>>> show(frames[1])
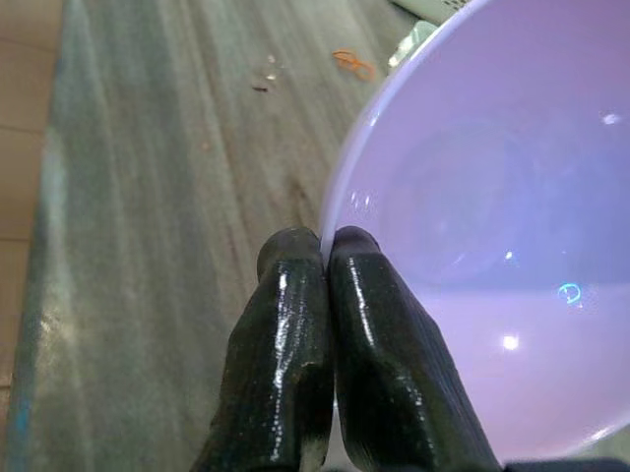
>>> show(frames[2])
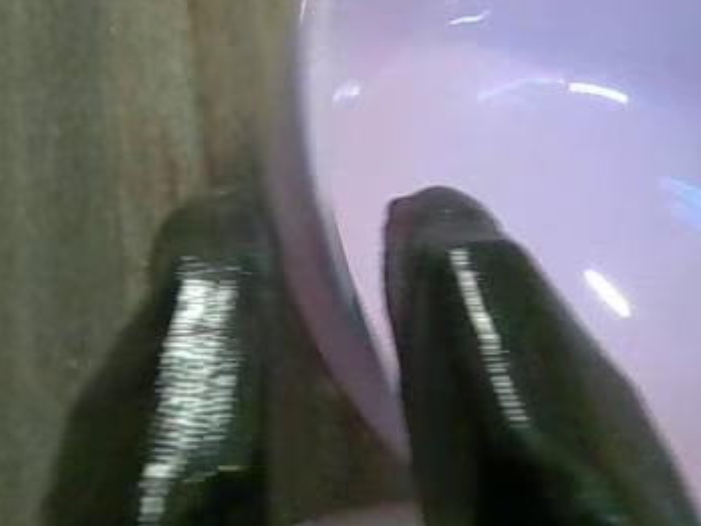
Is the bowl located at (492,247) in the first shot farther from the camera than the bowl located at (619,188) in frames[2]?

no

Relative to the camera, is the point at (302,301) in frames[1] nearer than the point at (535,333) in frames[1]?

yes

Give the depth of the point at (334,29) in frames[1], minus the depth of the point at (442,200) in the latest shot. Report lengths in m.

0.201 m

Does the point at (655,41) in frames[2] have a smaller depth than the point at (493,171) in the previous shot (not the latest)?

no

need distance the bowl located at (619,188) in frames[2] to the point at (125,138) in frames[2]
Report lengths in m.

0.106 m

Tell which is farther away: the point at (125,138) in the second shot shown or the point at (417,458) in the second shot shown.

the point at (125,138) in the second shot shown

